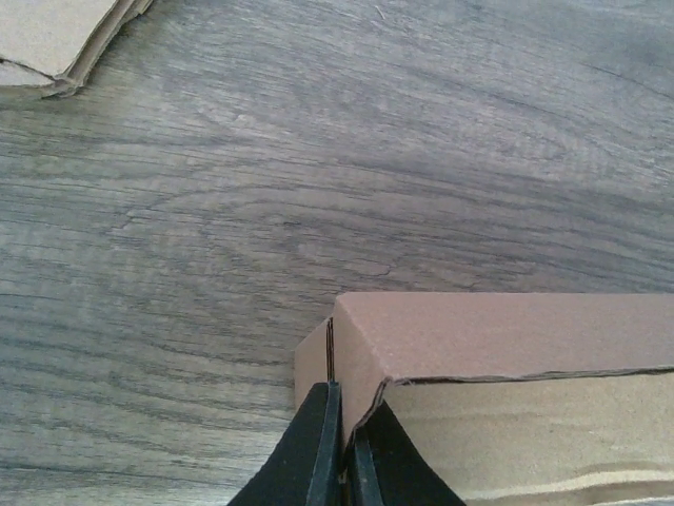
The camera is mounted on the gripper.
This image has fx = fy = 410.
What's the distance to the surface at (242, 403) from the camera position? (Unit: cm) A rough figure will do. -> 18 centimetres.
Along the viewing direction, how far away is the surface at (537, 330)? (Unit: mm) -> 114 millimetres.
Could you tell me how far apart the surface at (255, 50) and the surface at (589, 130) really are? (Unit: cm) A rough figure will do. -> 21 centimetres.
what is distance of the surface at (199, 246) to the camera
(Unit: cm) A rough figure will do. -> 19 centimetres.
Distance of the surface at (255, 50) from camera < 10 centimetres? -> No.
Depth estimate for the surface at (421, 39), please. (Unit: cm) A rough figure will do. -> 25 centimetres.
